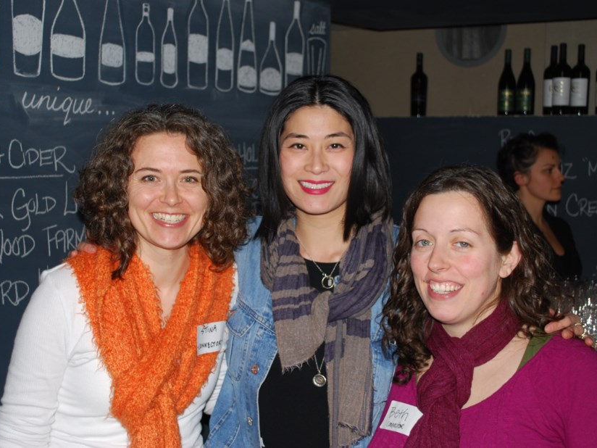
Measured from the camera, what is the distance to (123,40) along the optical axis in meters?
3.22

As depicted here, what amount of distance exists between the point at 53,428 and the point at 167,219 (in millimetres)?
627

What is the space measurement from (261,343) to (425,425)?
1.93 feet

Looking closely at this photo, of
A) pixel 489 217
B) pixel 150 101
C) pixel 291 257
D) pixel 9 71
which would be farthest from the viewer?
pixel 150 101

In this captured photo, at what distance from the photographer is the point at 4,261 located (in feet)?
9.00

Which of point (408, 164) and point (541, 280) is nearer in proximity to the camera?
point (541, 280)

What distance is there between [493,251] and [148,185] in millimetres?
940

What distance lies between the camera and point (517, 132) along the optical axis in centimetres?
484

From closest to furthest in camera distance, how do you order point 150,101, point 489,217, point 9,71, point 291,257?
point 489,217 → point 291,257 → point 9,71 → point 150,101

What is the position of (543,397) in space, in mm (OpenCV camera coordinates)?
(537, 380, 1424)

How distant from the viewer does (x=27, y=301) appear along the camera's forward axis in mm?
2847

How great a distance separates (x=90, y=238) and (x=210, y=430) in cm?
71

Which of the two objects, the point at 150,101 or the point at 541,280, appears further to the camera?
the point at 150,101

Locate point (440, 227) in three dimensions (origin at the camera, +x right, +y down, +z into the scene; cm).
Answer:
(35, 1, 158)

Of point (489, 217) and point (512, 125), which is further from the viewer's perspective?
point (512, 125)

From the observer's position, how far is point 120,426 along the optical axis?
1.78 metres

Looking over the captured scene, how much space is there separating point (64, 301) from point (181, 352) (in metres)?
0.40

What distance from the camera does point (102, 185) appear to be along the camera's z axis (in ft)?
5.98

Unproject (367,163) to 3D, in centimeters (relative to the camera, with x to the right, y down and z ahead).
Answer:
(21, -19, 201)

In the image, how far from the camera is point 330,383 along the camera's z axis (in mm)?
1848

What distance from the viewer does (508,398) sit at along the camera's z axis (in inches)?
57.8

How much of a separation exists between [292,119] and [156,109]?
40 centimetres

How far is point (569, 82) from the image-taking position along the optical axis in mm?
4750
